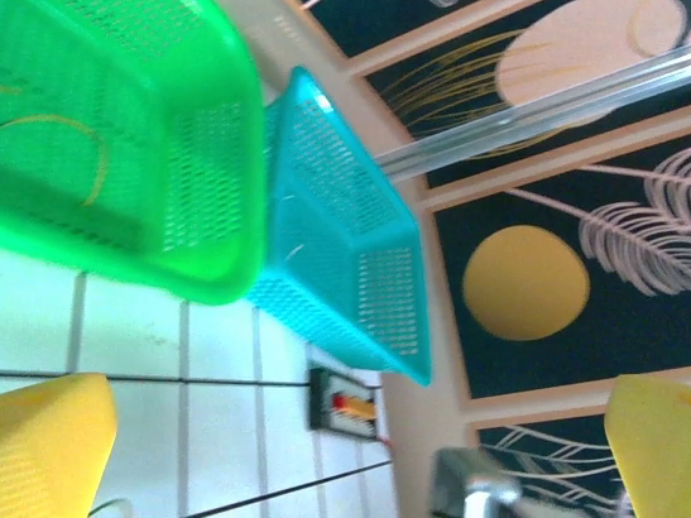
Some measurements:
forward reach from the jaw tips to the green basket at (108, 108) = 33.6 cm
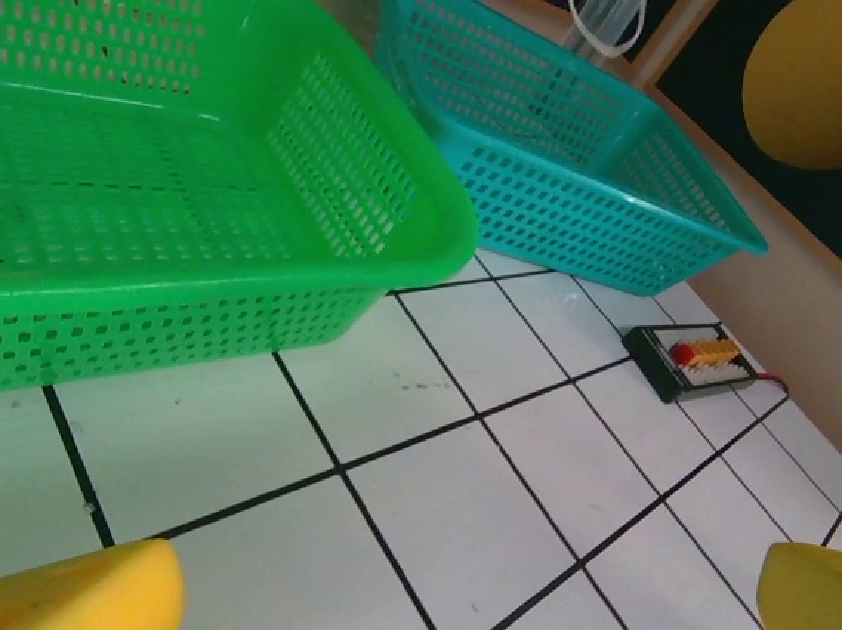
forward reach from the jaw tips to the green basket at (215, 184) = 29.5 cm
